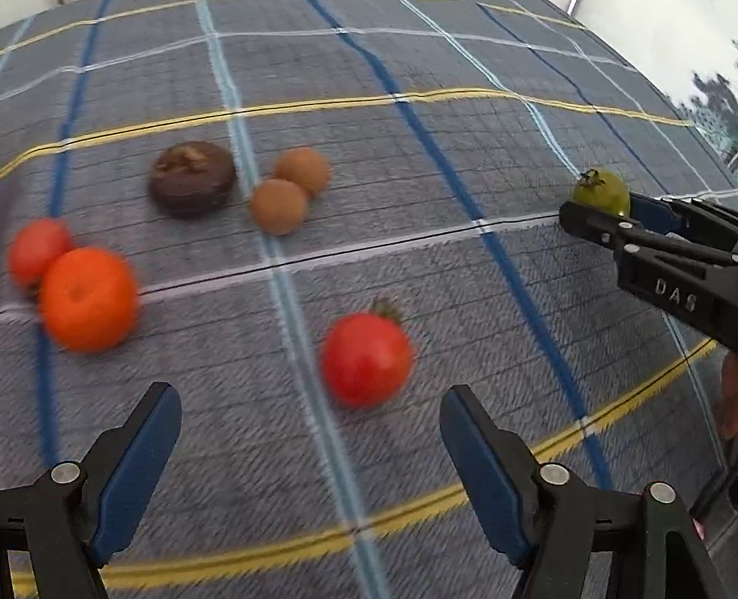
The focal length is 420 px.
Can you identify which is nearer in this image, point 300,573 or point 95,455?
point 95,455

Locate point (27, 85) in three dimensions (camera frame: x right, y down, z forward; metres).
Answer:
(-0.258, -0.166, 0.205)

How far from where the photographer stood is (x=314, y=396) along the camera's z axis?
0.15m

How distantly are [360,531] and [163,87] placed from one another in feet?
0.88

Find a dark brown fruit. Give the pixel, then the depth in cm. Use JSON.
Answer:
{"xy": [192, 178], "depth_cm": 15.7}

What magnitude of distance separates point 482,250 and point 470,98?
5.46 inches

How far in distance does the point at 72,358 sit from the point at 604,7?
1.02 metres

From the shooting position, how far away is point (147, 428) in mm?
81

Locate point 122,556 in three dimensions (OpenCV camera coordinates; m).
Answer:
(-0.079, 0.090, 0.102)

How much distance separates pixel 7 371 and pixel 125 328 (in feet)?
0.19

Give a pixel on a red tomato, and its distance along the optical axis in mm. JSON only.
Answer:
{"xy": [365, 358], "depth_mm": 130}

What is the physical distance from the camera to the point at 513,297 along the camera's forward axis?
0.606 feet

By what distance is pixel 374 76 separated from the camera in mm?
256

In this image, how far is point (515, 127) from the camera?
10.14 inches

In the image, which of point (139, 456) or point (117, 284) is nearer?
point (139, 456)

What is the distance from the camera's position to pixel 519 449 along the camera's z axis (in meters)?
0.08

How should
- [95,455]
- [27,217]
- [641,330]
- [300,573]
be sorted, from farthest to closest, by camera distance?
[641,330]
[27,217]
[300,573]
[95,455]

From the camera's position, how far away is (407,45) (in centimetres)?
29.3

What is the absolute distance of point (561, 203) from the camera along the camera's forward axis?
0.744 ft
